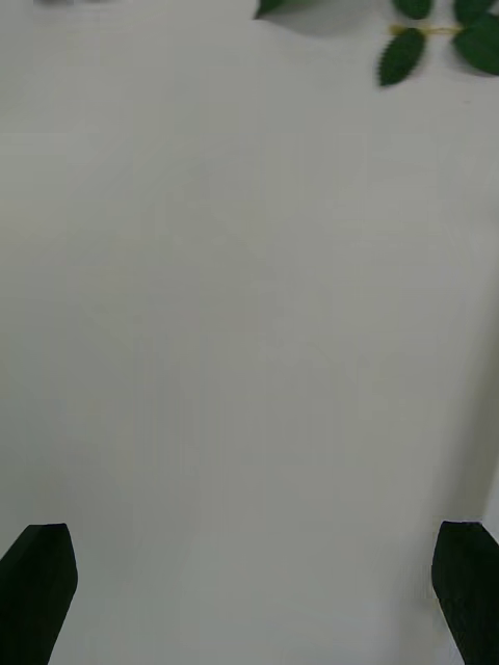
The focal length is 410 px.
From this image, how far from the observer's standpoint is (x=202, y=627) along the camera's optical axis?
296 mm

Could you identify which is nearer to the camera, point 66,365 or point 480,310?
point 480,310

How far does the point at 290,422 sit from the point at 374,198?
17.7 centimetres

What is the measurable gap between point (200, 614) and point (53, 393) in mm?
206

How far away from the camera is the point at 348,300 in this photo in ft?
0.982

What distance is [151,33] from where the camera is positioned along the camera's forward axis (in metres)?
0.356

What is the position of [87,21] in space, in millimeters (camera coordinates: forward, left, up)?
(372, 144, 288)

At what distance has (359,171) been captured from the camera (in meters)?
0.307

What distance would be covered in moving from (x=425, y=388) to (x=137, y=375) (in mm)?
215

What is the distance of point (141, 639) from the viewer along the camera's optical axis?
304 millimetres

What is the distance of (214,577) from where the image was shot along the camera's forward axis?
0.976 ft

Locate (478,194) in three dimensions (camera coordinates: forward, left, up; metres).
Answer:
(0.288, -0.167, 0.099)

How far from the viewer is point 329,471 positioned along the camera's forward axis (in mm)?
289

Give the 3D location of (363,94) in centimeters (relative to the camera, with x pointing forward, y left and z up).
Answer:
(31.3, -9.2, 18.6)

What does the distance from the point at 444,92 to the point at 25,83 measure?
14.45 inches

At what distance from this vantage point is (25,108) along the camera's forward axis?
0.377 m

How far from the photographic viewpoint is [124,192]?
346 mm

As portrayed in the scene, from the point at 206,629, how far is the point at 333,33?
46.7 centimetres

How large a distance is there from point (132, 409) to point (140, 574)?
12.4 cm

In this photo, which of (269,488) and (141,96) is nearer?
(269,488)

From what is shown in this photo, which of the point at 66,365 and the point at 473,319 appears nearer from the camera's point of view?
the point at 473,319
